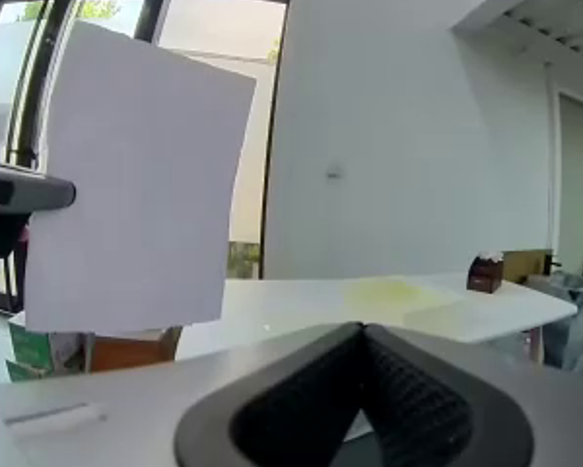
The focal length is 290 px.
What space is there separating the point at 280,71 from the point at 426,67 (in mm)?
987

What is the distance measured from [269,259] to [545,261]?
6.988 feet

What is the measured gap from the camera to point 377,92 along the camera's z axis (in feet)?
5.300

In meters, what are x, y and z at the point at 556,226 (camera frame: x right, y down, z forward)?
(2.214, 0.027, 1.850)

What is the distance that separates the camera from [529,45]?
1536 millimetres

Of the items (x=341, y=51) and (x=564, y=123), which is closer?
(x=341, y=51)

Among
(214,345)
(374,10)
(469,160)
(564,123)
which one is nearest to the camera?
(214,345)

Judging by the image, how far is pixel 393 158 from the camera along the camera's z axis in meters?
1.685

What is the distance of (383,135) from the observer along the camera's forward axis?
1.658m

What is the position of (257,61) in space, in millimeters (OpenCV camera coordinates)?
(-281, -1167, 1840)

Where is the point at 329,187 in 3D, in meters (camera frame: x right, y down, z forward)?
(0.215, -0.263, 1.680)

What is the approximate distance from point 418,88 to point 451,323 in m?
1.567

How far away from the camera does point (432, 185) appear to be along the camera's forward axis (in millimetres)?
1733

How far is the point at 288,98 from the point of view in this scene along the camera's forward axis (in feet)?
5.192

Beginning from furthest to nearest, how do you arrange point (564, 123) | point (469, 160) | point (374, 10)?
1. point (564, 123)
2. point (469, 160)
3. point (374, 10)

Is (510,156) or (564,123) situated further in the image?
(564,123)

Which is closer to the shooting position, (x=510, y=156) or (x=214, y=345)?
(x=214, y=345)

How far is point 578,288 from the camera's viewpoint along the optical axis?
1398 mm

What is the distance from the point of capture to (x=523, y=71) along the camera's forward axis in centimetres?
166.4

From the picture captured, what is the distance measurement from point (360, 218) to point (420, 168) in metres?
0.523

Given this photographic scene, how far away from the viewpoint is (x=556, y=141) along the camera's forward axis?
175.0cm

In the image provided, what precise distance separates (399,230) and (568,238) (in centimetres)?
207.6

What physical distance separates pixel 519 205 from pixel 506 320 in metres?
1.681
